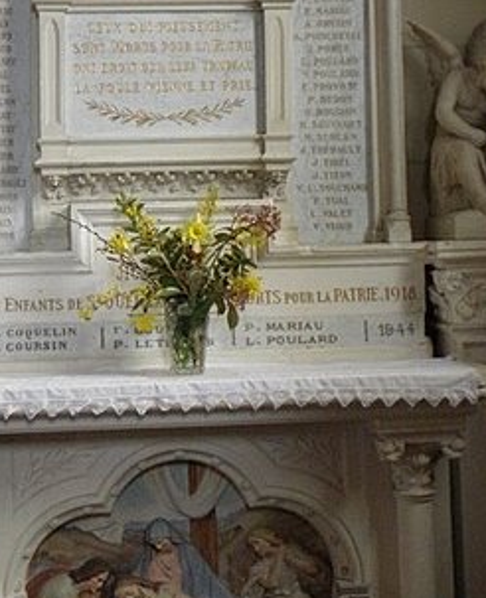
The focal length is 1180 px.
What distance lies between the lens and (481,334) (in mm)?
3898

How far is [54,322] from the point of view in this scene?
3.69 m

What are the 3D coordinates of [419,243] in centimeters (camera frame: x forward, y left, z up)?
(387, -57, 18)

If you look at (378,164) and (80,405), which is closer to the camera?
(80,405)

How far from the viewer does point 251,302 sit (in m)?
3.82

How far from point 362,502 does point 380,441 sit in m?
0.30

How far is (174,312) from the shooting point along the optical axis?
3520mm

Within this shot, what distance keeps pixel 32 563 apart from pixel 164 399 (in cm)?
76

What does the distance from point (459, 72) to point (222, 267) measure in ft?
3.56

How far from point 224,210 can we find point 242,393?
0.69 metres

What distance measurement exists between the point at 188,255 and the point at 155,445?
25.0 inches

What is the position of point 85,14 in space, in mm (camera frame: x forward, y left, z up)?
(3752, 510, 928)

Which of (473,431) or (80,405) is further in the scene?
(473,431)

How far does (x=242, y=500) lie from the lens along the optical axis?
377 cm

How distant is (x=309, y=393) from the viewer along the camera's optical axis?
3433 millimetres

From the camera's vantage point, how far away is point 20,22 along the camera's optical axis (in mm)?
3761

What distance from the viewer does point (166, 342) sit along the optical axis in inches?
144

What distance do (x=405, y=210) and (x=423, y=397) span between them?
0.73 metres

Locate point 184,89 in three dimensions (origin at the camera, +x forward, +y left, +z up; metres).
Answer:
(3.82, 0.19, 0.69)

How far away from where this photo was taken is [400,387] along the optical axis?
347cm
